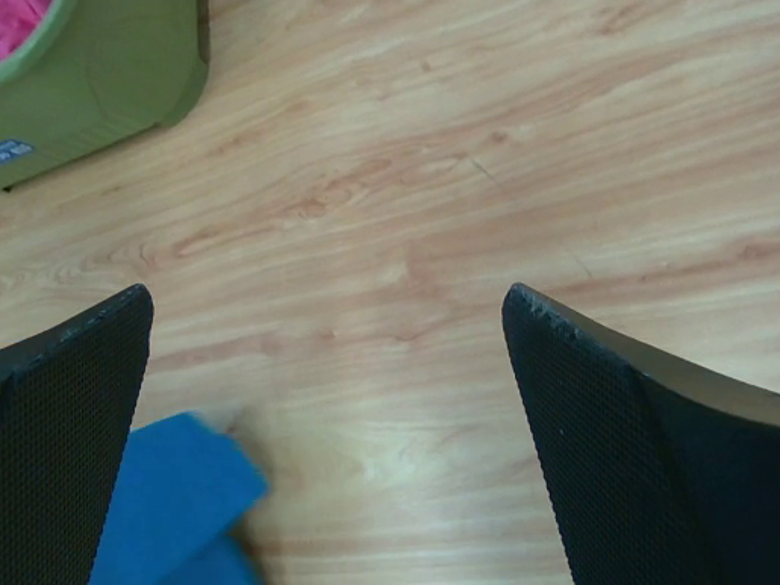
How much reach is still needed along the approach axis to get level with the blue cloth at x=185, y=485 (centimeters)? Answer: Estimated 2.4 cm.
Whether the blue cloth at x=185, y=485 is to the gripper's right. Yes or no? Answer: No
